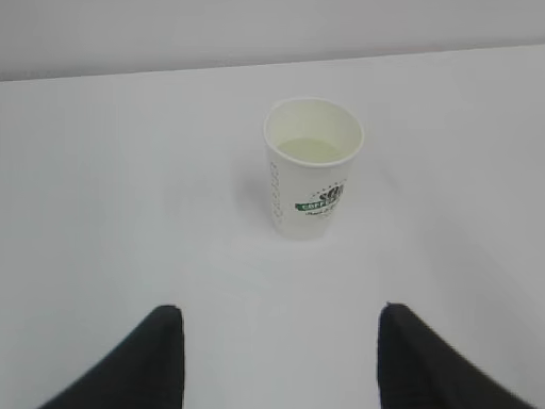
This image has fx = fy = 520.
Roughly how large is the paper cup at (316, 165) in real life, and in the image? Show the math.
Real size ≈ 12.5 cm
Opposite edges: (310, 100), (323, 233)
Size in the image = √((323 - 310)² + (233 - 100)²) = 134 px
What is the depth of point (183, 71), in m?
0.670
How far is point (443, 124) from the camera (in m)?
0.624
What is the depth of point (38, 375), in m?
0.401
